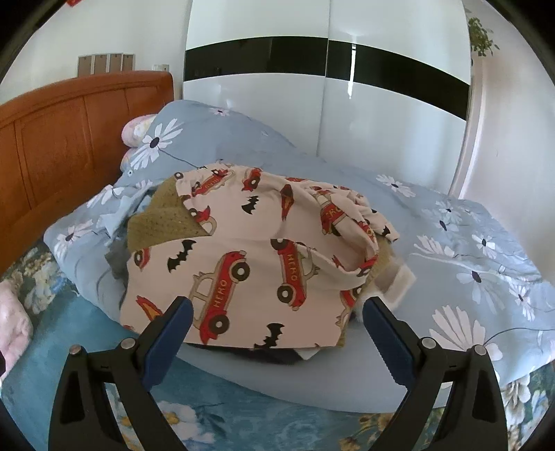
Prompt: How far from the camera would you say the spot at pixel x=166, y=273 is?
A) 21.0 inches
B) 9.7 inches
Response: B)

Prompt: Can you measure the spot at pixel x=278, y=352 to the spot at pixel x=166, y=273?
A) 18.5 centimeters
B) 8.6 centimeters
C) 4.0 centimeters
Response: A)

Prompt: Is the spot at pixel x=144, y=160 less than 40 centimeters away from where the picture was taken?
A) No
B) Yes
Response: A)

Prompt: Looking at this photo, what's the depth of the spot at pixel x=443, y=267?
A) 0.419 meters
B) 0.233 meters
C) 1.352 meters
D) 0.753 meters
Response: A)

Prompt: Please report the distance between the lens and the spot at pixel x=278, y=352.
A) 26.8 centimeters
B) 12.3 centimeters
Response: A)

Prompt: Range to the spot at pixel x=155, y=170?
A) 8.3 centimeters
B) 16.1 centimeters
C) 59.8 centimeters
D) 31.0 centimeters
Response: C)

